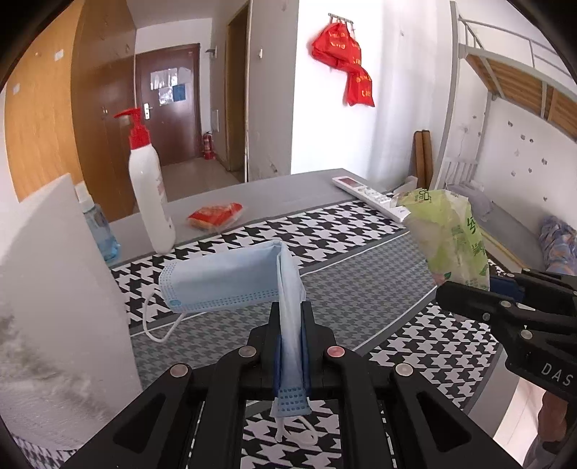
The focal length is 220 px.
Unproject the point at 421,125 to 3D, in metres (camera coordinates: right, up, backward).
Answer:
(1.284, 1.231, -1.643)

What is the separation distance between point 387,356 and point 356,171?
5.453ft

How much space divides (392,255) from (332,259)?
92 millimetres

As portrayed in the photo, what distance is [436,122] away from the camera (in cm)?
163.4

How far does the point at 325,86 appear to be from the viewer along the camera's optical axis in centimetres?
106.9

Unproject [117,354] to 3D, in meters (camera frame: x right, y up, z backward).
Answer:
(-0.140, -0.084, -0.125)

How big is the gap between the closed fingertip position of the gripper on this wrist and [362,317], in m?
0.114

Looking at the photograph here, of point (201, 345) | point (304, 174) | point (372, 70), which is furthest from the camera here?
point (372, 70)

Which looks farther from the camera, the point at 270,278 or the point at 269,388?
the point at 270,278

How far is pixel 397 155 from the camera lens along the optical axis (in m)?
1.733

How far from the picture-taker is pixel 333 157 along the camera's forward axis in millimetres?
1428

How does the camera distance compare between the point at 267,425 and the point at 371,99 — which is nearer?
the point at 267,425

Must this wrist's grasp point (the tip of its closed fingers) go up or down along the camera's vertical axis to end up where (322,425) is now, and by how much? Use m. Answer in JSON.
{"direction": "down", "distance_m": 0.098}

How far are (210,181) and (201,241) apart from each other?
242.9cm

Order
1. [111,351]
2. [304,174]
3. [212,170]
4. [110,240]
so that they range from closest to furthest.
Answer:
[111,351]
[110,240]
[304,174]
[212,170]

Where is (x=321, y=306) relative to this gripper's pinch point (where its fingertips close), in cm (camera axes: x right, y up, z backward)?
(3.3, -2.2, -9.2)

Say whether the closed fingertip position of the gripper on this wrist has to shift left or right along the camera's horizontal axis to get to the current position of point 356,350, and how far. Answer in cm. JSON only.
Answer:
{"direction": "right", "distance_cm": 6.1}

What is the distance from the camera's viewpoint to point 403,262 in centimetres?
28.0

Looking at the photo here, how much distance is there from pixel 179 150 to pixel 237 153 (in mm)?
1329

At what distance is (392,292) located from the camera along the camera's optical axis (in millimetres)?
237

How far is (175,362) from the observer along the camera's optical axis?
0.532 feet

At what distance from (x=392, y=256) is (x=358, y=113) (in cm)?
143.8

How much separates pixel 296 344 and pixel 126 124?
3.006 m

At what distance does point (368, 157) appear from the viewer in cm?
158.3

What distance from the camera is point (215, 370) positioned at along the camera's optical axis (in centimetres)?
6.7

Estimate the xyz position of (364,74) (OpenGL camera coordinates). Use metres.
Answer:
(0.471, 1.126, -1.023)

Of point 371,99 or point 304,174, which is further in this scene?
point 371,99
